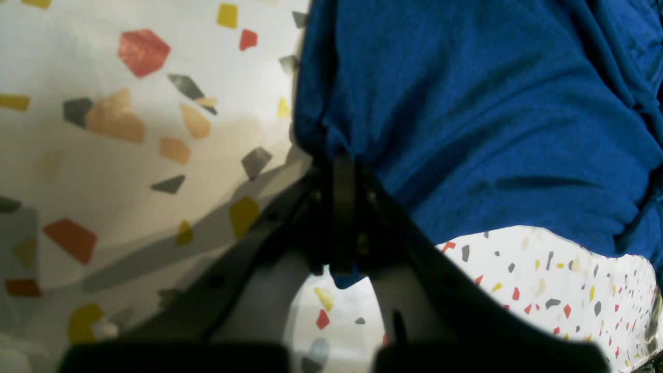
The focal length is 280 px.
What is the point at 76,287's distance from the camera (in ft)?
0.27

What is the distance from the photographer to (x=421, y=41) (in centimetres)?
13.0

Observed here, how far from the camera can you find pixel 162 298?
0.09 meters

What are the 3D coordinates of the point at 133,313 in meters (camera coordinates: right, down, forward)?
(-0.065, 0.039, 0.088)

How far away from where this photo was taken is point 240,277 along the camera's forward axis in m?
0.06

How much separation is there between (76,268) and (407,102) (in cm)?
13.6

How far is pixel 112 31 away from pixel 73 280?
7.5cm

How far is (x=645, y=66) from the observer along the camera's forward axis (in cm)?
23.9

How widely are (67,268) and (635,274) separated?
0.46 metres

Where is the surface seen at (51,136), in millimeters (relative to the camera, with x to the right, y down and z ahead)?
(-81, -15, 78)

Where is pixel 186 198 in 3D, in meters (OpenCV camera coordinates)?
(-0.051, 0.003, 0.095)

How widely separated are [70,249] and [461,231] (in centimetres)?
16.5

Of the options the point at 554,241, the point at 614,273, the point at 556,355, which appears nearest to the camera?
the point at 556,355

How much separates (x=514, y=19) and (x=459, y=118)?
7.3cm

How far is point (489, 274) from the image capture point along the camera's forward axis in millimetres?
176

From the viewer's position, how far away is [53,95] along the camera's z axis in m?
0.08

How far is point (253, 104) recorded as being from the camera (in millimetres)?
103

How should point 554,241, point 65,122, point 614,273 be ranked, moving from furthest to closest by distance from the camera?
point 614,273 > point 554,241 > point 65,122

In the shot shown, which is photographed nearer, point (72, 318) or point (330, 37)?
point (72, 318)

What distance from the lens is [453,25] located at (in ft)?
0.46

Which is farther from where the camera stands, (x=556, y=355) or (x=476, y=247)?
(x=476, y=247)

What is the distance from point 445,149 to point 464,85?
0.118 feet

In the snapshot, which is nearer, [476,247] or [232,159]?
[232,159]
